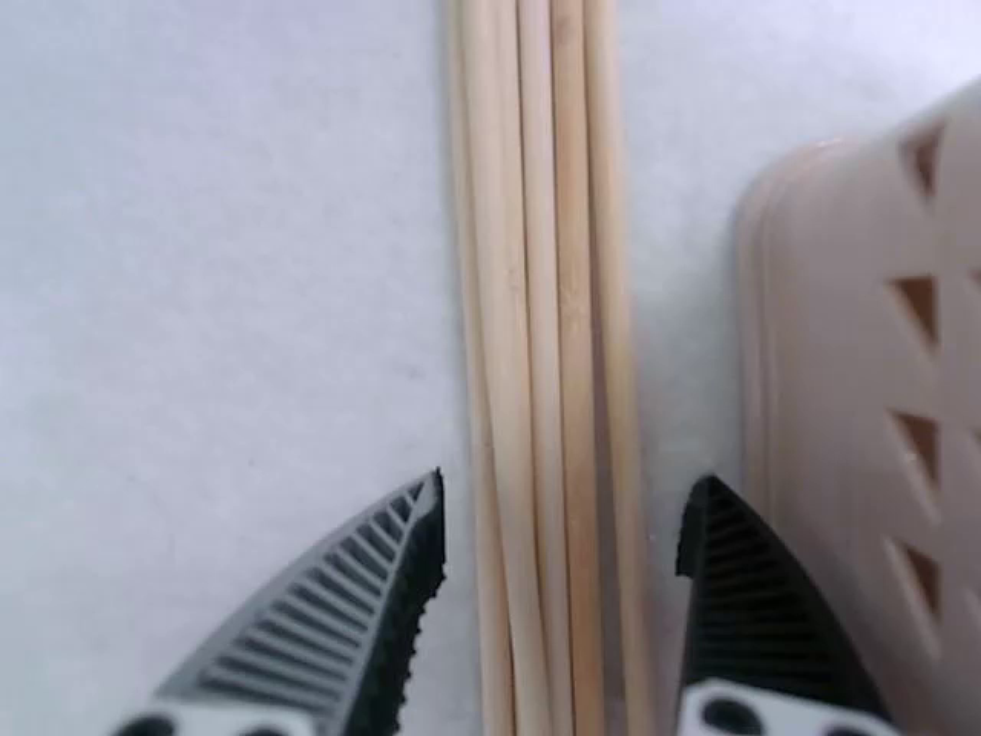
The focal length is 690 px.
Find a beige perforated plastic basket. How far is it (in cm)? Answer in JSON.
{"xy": [860, 382], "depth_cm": 9.7}
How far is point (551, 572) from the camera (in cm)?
12.9
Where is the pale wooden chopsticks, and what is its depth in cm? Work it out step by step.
Pixel: (537, 230)
Endpoints: (470, 372), (630, 363)
Apparent size = sqrt((630 - 470)**2 + (372 - 363)**2) = 160 px
Actual size ~ 3.0 cm
Distance from the camera = focal length * actual size / apparent size = 690 * 3.0 / 160 = 12.9 cm
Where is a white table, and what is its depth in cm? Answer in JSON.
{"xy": [198, 230], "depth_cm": 13.4}
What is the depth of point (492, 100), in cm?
12.7
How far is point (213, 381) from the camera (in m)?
0.135
